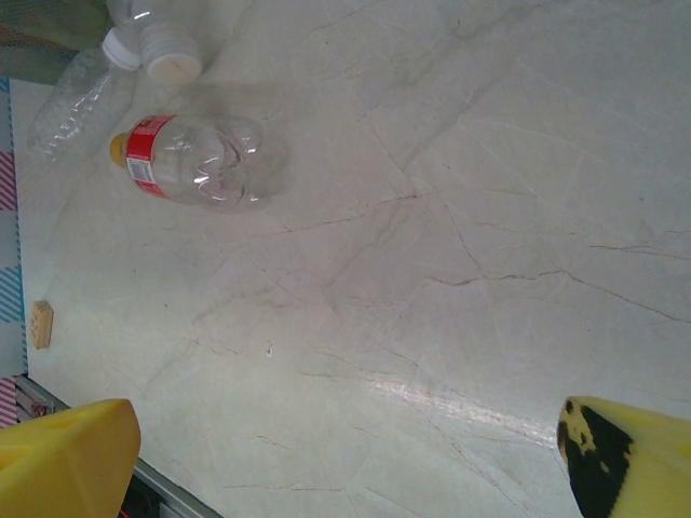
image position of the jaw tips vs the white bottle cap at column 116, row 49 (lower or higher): lower
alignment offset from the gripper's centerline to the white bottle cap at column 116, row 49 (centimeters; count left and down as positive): 19.2, -7.6
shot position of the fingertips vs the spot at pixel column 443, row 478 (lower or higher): higher
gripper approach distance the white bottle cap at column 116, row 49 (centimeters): 32.7
